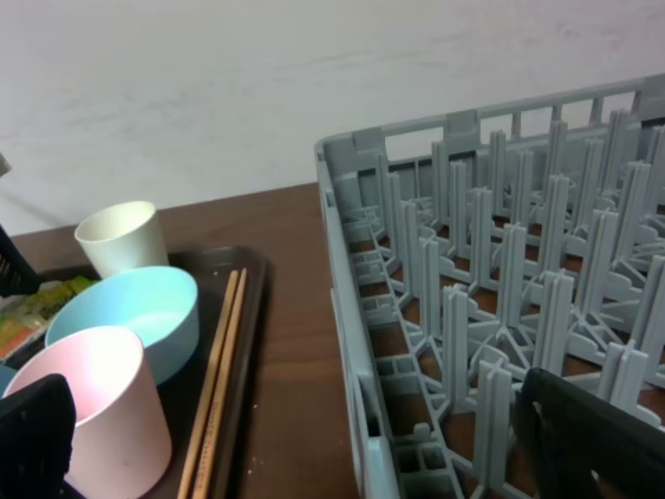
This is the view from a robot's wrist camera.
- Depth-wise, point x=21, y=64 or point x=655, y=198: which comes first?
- Point x=655, y=198.
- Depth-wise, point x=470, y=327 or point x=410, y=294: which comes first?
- Point x=470, y=327.
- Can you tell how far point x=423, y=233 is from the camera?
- Around 17.2 in.
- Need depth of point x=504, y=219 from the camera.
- Around 17.8 in.
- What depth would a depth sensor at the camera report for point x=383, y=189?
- Around 18.5 in.
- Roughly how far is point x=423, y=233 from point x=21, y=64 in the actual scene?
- Around 20.3 in.
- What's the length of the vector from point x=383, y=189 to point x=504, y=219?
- Around 4.7 in.
